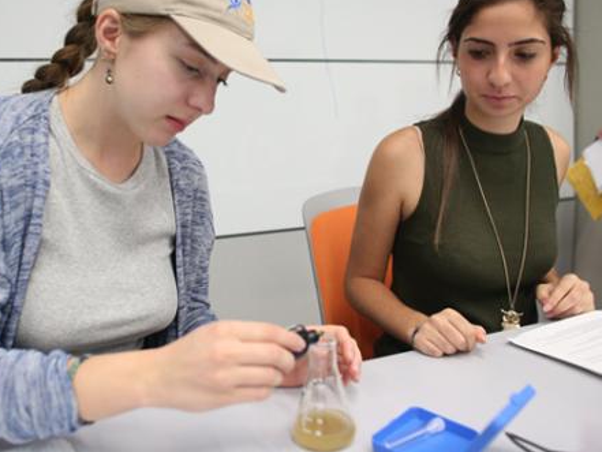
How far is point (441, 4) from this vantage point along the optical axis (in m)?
2.38

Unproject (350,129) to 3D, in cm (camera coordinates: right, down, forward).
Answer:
(19, -38, 226)

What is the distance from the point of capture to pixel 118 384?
2.01 feet

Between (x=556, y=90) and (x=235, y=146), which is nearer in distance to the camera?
(x=235, y=146)

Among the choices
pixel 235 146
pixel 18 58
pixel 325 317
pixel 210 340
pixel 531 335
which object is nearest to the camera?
pixel 210 340

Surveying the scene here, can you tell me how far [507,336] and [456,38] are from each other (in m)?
0.72

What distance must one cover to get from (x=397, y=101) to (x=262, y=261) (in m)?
0.87

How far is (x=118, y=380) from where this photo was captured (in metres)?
0.61

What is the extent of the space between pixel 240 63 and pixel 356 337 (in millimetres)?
847

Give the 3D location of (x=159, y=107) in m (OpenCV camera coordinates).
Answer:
(-0.20, -0.17, 0.79)

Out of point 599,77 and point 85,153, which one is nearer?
point 85,153

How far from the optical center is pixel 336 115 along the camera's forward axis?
2.21m

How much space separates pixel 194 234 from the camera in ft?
3.45

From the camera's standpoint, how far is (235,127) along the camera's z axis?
1.99 meters

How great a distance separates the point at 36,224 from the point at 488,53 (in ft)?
3.39

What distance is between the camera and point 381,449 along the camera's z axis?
26.0 inches

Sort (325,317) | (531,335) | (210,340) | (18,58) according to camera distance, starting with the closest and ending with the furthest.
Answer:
(210,340) → (531,335) → (325,317) → (18,58)

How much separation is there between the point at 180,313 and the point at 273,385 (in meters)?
0.42

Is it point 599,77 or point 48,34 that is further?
point 599,77

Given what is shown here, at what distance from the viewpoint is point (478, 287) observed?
133 cm

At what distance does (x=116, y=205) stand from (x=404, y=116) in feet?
5.58

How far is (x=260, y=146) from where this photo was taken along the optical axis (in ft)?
6.73

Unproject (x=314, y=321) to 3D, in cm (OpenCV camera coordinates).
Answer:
(5, 38, 228)
